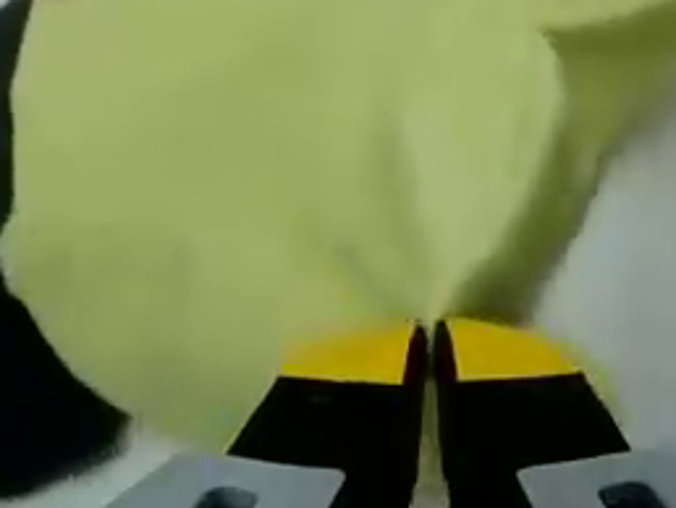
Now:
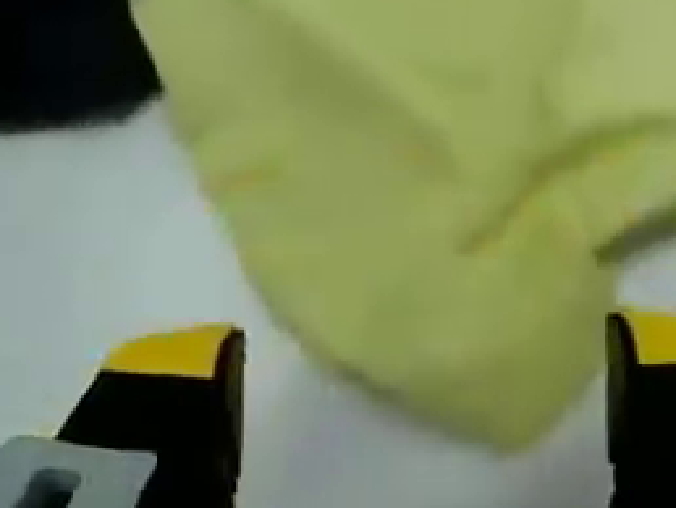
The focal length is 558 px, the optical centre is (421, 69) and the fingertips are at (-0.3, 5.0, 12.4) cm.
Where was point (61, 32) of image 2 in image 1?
[6, 387]
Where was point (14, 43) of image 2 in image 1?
out of view
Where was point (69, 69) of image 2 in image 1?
[34, 423]
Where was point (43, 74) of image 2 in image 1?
[15, 433]
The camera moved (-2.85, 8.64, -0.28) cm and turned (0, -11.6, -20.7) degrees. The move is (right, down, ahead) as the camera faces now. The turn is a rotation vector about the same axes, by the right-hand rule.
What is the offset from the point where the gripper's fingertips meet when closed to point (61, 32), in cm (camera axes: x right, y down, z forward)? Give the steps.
Match in image 1: (6, 387)
Lens distortion: too large to triangulate
Depth: about 19.8 cm
Right of the camera: about -15.0 cm
Down from the camera: about -1.6 cm
From the fingertips = (right, down, depth) - fingertips = (-15.0, -1.6, 19.8) - (-0.3, 5.0, 12.4) = (-14.7, -6.6, 7.4) cm
Would closing now pinch that exact spot? no
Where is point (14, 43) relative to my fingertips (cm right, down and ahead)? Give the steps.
Match in image 1: out of view, so can't triangulate
Depth: about 19.0 cm
Right of the camera: about -17.2 cm
Down from the camera: about -1.1 cm
From the fingertips = (right, down, depth) - fingertips = (-17.2, -1.1, 19.0) - (-0.3, 5.0, 12.4) = (-16.9, -6.1, 6.6) cm
Would closing now pinch that exact spot? no
